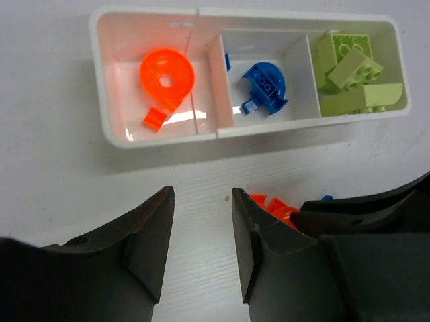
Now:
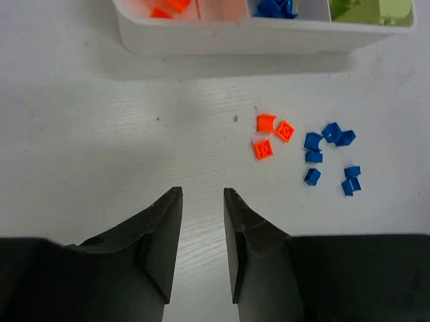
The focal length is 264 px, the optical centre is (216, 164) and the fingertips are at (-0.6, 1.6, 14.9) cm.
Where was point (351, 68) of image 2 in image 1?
[351, 137]
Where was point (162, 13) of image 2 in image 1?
[152, 121]
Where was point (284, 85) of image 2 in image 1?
[277, 161]
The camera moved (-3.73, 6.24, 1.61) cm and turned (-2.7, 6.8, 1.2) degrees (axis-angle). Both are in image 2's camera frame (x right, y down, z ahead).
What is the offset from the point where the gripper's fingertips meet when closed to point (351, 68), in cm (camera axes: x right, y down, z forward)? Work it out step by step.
Match in image 1: (351, 137)
Lens distortion: small
Without the rotation = (351, 137) rotated by (2.7, -6.8, -1.2) degrees = (314, 124)
Parallax in y = 124 - 68 = 56 px
Pixels from centre = 124 - 164 = -40 px
Depth = (focal length * move down - pixels from centre * move ahead) / parallax = (264 * 6.24 - (-40) * 1.61) / 56 = (1647.36 - (-64.4)) / 56 = 1711.76 / 56 = 30.6 cm
Right of the camera: about 15.9 cm
Down from the camera: about -11.3 cm
From the fingertips = (right, down, depth) - fingertips = (15.9, -11.3, 30.6) - (-0.6, 1.6, 14.9) = (16.5, -12.9, 15.7) cm
Between the fingers? no
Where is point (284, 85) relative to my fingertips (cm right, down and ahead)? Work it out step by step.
Match in image 1: (277, 161)
Lens distortion: small
Without the rotation = (277, 161) rotated by (2.7, -6.8, -1.2) degrees = (245, 148)
Parallax in y = 148 - 85 = 63 px
Pixels from centre = 148 - 164 = -16 px
Depth = (focal length * move down - pixels from centre * move ahead) / parallax = (264 * 6.24 - (-16) * 1.61) / 63 = (1647.36 - (-25.76)) / 63 = 1673.12 / 63 = 26.6 cm
Right of the camera = (x - centre x) * depth / focal length = (284 - 216) * 26.6 / 264 = 6.9 cm
Down from the camera = (y - centre y) * depth / focal length = (85 - 164) * 26.6 / 264 = -8.0 cm
From the fingertips = (right, down, depth) - fingertips = (6.9, -8.0, 26.6) - (-0.6, 1.6, 14.9) = (7.5, -9.6, 11.7) cm
Between the fingers? no
